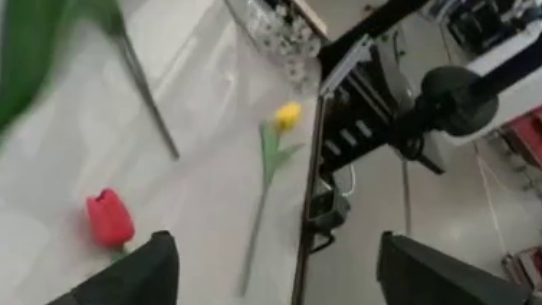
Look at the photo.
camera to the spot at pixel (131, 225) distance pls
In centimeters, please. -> approximately 38cm
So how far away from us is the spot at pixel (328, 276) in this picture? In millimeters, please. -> approximately 2205mm
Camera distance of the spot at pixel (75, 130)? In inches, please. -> approximately 16in
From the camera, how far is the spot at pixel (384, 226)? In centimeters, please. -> approximately 293cm
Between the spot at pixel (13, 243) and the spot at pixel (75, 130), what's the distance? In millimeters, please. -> approximately 125mm
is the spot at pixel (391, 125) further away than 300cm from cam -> no
